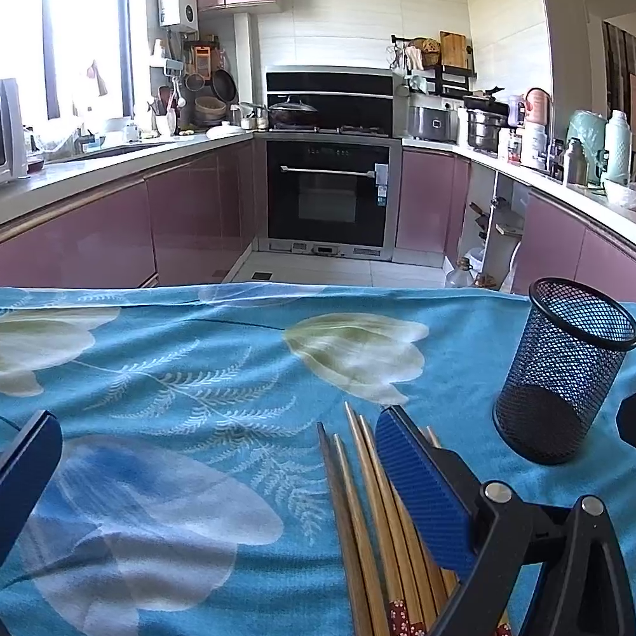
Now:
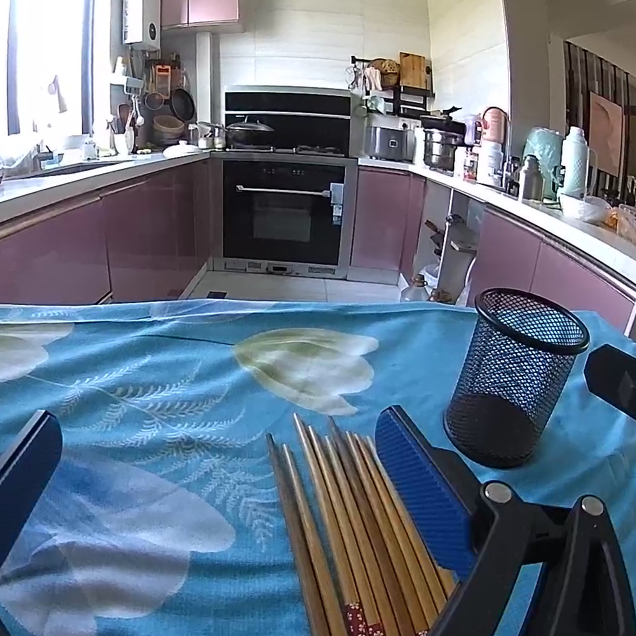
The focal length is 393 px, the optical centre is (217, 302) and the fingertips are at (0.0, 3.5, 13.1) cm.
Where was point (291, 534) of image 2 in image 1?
[339, 528]
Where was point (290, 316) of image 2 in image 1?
[340, 301]
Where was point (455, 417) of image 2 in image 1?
[504, 409]
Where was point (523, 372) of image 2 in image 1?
[572, 365]
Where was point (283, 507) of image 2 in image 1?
[333, 499]
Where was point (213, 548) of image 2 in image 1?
[261, 541]
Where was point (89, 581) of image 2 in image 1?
[133, 573]
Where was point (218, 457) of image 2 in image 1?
[269, 446]
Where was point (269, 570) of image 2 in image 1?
[316, 565]
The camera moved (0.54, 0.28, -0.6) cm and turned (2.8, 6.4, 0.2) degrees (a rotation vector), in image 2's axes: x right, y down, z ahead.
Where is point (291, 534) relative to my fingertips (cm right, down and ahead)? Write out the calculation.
Match in image 1: (339, 528)
Lens distortion: too large to triangulate
Estimated depth ≈ 17.6 cm
Right of the camera ≈ 3.8 cm
Down from the camera ≈ 12.1 cm
From the fingertips = (right, down, depth) - fingertips = (3.8, 12.1, 17.6) - (0.0, 3.5, 13.1) = (3.8, 8.6, 4.5) cm
Between the fingers? no
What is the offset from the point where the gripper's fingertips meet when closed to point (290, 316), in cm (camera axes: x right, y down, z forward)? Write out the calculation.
Match in image 1: (340, 301)
Lens distortion: small
Without the rotation = (340, 301) rotated by (-2.8, -6.4, -0.2) degrees = (293, 320)
Shift in y = 320 - 316 = 4 px, too small to triangulate
Estimated depth ≈ 38.7 cm
Right of the camera = (x - centre x) · depth / focal length = (290 - 217) · 38.7 / 393 = 7.2 cm
Down from the camera = (y - centre y) · depth / focal length = (316 - 302) · 38.7 / 393 = 1.4 cm
From the fingertips = (right, down, depth) - fingertips = (7.2, 1.4, 38.7) - (0.0, 3.5, 13.1) = (7.2, -2.1, 25.6) cm
Between the fingers? no
